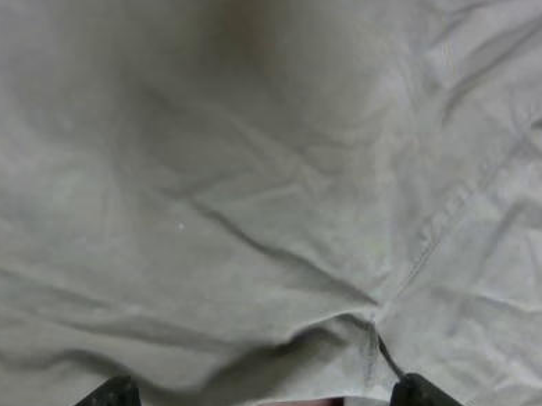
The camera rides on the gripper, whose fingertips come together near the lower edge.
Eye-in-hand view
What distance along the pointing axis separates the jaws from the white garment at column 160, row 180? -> Approx. 0.128 metres
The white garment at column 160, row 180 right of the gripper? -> No
